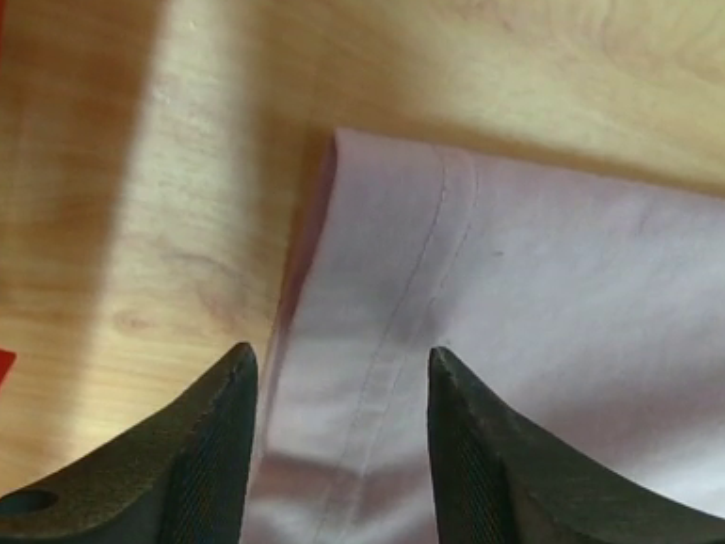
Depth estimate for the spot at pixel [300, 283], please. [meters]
0.153 m
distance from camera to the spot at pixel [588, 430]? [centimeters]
17.0 cm
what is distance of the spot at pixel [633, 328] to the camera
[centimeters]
15.9 cm
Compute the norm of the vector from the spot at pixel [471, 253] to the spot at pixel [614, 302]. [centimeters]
3.4 cm
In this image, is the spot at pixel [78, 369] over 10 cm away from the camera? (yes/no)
Yes
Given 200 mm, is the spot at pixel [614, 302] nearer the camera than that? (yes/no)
Yes
